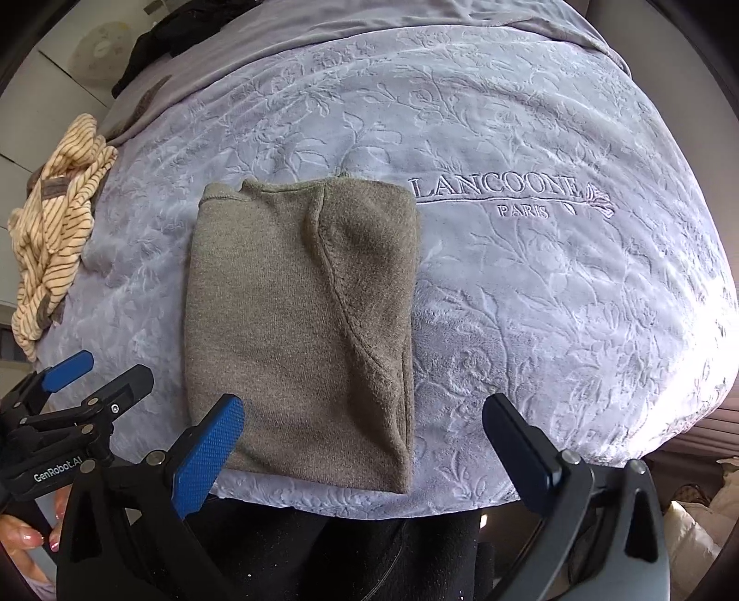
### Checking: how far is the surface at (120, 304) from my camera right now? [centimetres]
31

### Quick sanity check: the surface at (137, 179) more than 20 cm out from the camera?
Yes

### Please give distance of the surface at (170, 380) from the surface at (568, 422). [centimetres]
41

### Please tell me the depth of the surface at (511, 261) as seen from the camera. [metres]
0.22

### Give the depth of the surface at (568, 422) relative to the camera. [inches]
7

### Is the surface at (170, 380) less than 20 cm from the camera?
No

